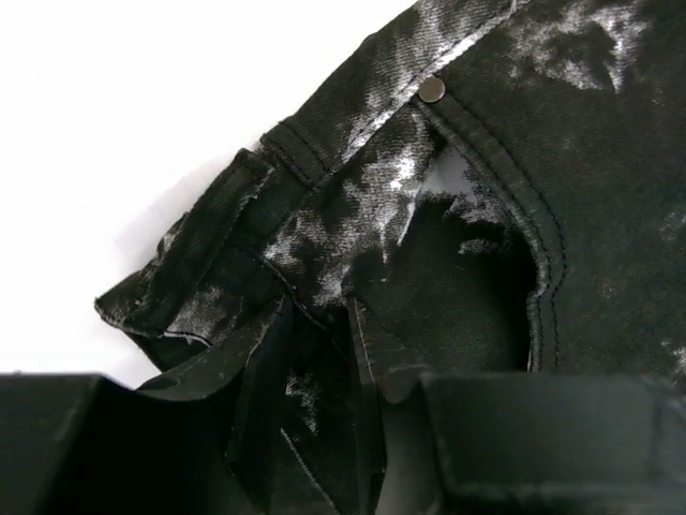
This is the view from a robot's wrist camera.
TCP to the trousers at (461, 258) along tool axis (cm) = 1.0
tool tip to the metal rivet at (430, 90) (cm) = 7.9
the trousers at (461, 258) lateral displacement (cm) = 4.8 right
